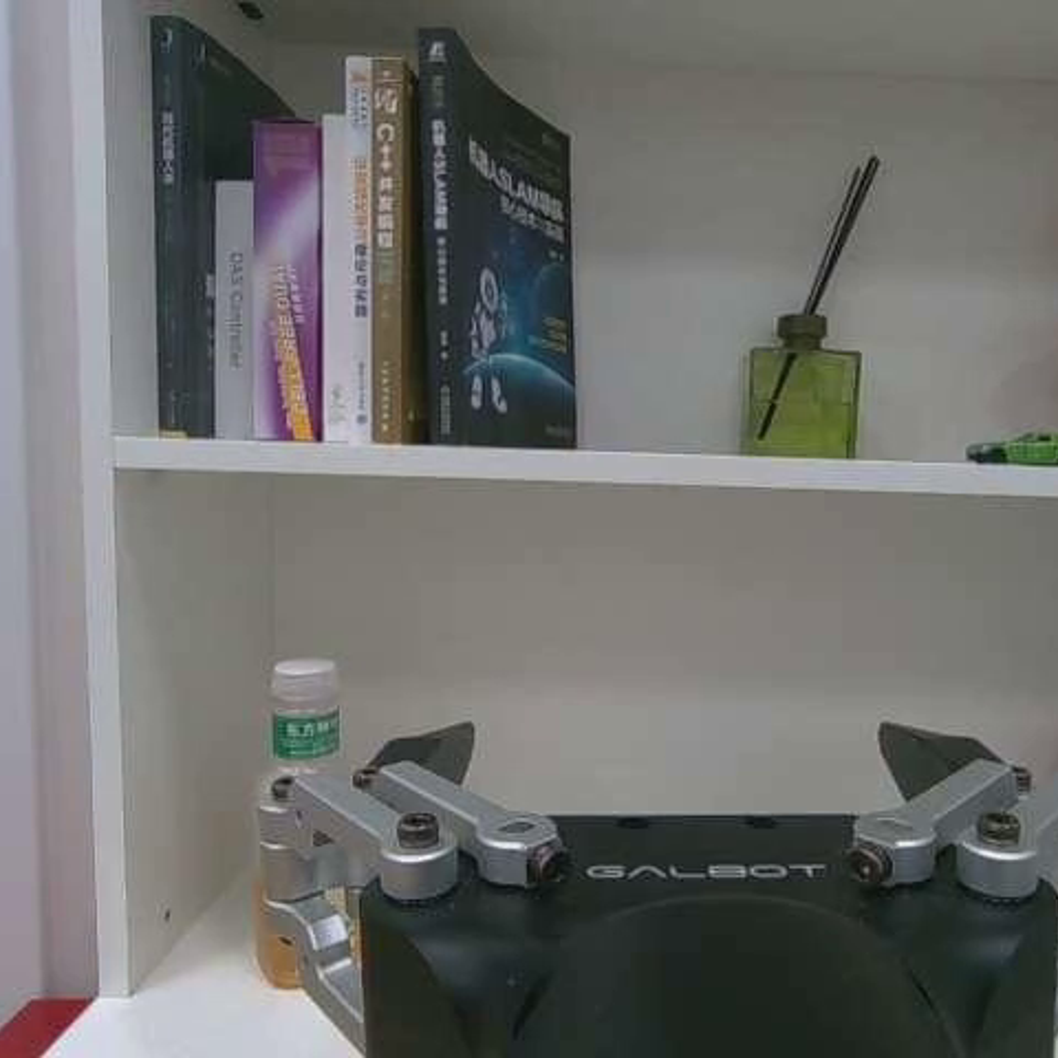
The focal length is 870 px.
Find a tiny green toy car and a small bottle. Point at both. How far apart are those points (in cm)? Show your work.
Tiny green toy car: at (1030, 450), depth ≈ 60.2 cm
Small bottle: at (803, 386), depth ≈ 70.6 cm
Offset across the image ≈ 15.2 cm
Depth offset = 70.6 − 60.2 = 10.4 cm
Straight-line distance = √(offset across the image² + depth offset²) = √(15.2² + 10.4²) = 18.4 cm
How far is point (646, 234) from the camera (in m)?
0.72
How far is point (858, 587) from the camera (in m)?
0.76
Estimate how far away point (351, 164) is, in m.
0.54
